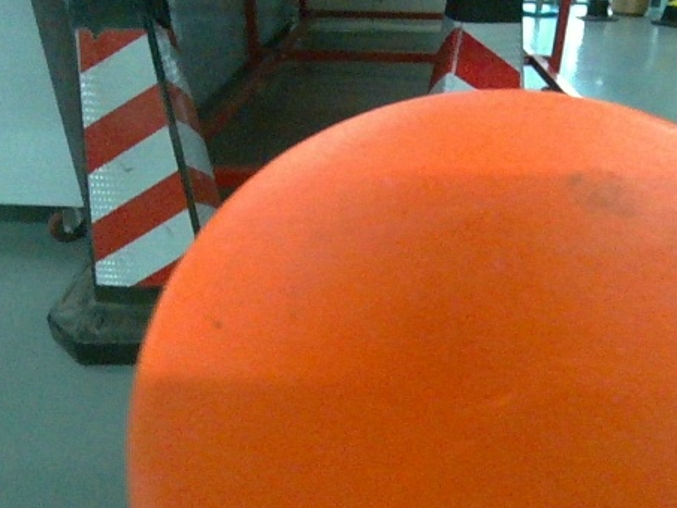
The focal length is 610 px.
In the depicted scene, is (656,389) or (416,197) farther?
(416,197)

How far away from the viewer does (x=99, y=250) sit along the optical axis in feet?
3.261

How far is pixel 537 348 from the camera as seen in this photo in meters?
0.069

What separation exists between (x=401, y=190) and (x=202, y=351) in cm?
3.6

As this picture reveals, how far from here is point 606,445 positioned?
64 millimetres

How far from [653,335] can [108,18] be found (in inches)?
36.87

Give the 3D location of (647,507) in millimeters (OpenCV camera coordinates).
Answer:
(33, 27, 60)

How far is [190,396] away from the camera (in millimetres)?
77

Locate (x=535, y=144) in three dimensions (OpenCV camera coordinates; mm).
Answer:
(31, -17, 94)

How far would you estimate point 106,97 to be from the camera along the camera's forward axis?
0.907 metres

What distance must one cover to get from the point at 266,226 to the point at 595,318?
4.7 centimetres

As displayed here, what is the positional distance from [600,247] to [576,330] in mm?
14

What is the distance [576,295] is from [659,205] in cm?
2.2

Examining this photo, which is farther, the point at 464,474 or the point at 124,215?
the point at 124,215

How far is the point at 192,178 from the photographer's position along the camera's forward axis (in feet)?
3.215

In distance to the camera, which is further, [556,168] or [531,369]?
[556,168]

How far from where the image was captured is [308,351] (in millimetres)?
75

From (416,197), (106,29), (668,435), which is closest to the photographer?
(668,435)

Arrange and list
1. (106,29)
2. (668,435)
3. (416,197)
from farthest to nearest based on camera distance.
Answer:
(106,29) > (416,197) > (668,435)

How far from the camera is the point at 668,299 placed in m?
0.072

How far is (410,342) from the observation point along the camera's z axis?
0.073 m

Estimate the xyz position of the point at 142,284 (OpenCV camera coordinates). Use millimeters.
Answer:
(-323, 52, 1018)
